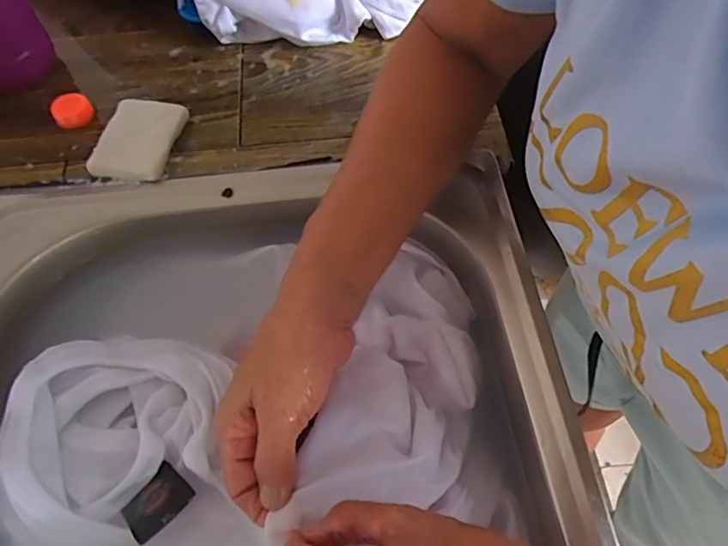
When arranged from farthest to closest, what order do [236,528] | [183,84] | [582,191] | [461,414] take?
1. [183,84]
2. [461,414]
3. [236,528]
4. [582,191]

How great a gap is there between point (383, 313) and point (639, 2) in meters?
0.249

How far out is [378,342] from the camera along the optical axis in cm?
35.3

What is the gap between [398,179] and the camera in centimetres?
31.5

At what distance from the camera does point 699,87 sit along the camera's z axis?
0.156 metres

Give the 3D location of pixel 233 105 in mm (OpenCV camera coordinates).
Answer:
(-113, -145, 459)

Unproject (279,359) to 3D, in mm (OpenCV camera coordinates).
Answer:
(-43, 44, 269)

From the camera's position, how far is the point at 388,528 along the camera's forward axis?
0.254 meters

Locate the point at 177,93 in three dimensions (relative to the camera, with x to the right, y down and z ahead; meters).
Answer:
(-0.165, -0.159, 0.469)

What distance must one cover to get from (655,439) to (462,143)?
0.318 m

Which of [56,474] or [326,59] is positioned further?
[326,59]

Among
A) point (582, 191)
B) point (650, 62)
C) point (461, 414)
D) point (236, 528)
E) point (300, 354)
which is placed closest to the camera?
point (650, 62)

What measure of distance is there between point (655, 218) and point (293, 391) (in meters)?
0.179

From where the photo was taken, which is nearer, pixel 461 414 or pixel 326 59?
pixel 461 414

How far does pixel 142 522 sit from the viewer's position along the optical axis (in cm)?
31.3

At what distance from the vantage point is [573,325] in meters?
0.558

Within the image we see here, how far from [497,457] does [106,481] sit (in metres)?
0.247

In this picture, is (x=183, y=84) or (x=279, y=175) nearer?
(x=279, y=175)

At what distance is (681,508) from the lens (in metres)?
0.433

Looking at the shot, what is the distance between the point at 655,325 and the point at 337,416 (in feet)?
0.562

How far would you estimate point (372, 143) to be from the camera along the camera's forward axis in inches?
12.63

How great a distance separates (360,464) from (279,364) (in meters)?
0.079

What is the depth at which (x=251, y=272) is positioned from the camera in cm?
41.1
